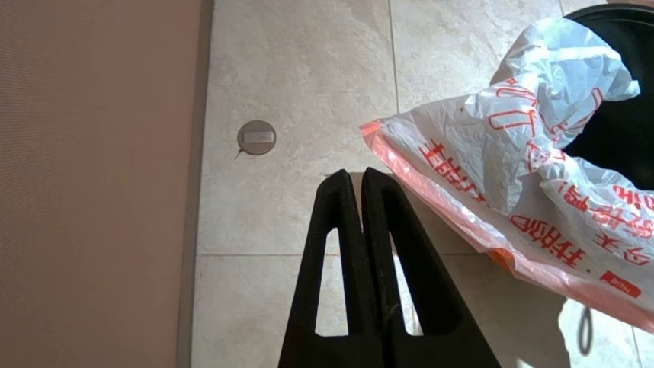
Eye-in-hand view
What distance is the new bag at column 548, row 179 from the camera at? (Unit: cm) 43.7 centimetres.
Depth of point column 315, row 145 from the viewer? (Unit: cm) 77.3 centimetres.
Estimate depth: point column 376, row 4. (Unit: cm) 90.8 centimetres.
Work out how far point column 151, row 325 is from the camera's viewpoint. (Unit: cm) 47.8 centimetres.
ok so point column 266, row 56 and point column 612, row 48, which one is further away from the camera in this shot Point column 266, row 56.
